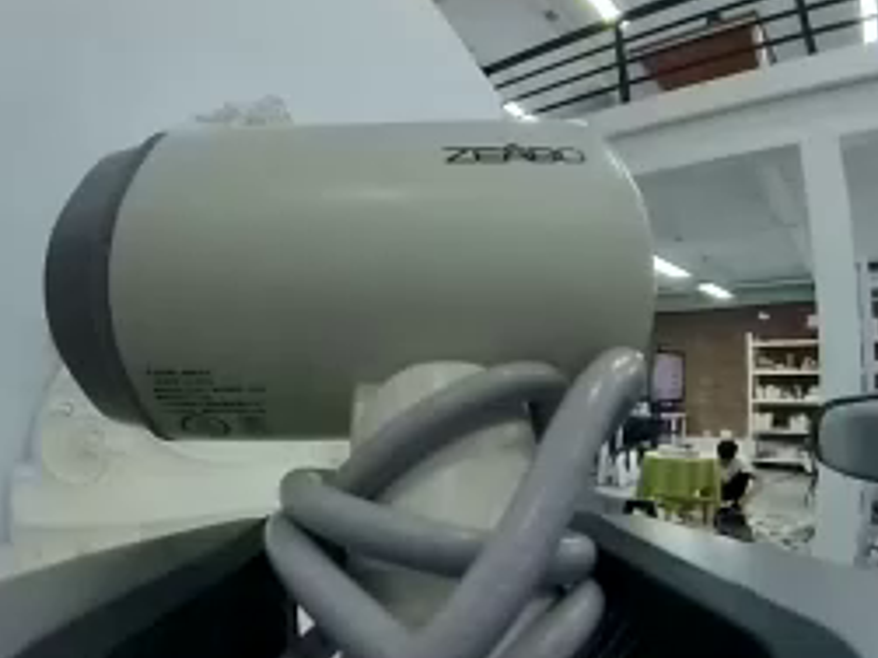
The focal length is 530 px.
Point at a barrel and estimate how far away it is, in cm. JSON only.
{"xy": [344, 281], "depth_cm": 9.7}
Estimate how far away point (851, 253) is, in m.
2.268
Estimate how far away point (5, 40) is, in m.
0.708
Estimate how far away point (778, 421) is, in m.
5.571
